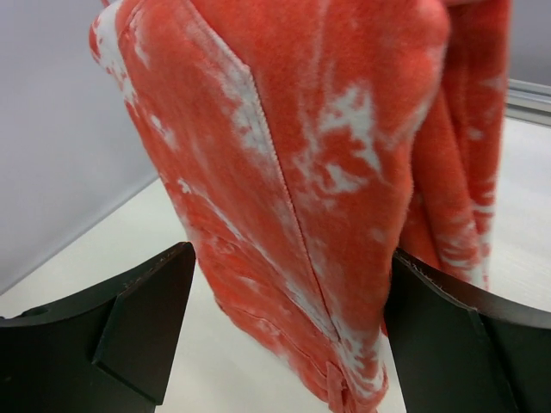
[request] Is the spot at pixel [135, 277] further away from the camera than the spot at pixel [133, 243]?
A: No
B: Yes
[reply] A
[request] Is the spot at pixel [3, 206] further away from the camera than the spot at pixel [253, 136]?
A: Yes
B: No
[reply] A
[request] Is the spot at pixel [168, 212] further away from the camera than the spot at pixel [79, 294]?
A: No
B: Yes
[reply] B
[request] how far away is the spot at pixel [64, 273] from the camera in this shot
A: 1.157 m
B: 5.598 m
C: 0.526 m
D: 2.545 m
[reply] C
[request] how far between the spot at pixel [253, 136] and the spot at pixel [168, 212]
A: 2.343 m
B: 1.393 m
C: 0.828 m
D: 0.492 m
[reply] D
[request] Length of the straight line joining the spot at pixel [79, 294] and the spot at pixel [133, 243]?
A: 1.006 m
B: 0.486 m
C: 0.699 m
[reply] B
